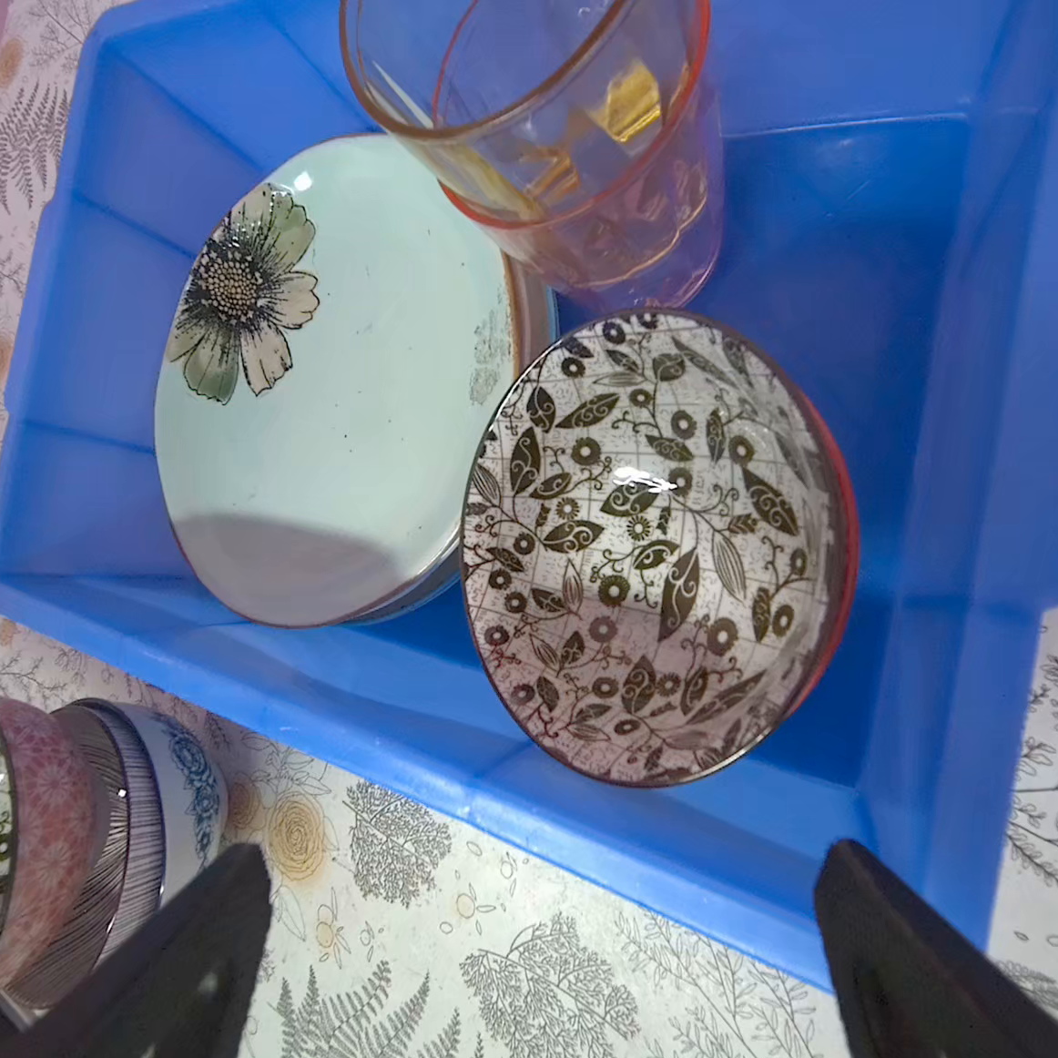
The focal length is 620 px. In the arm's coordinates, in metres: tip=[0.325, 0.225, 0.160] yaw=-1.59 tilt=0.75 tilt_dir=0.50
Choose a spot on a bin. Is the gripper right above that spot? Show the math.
Bin: at (846, 238)
Where the gripper would land: (647, 788)
Gap right in the picture ~ 0.060 m
Gap up in the picture ~ 0.165 m
Picture right, in the arm's axes = (cos(yaw), sin(yaw)) = (cos(-1.59), sin(-1.59)) = (-0.019, -1.000)
Picture up, in the arm's axes = (-sin(yaw), cos(yaw)) = (1.000, -0.019)
Move = gap right * picture right + gap up * picture up = 0.060 * (-0.019, -1.000) + 0.165 * (1.000, -0.019) = (0.164, -0.063) m
Goal = tip + move = (0.325, 0.225) + (0.164, -0.063) = (0.489, 0.162) m
Distance to move = sqrt(0.164**2 + (-0.063)**2) = 0.176 m
Lined up (within 0.02 m)? 0.176 >= 0.02, so no
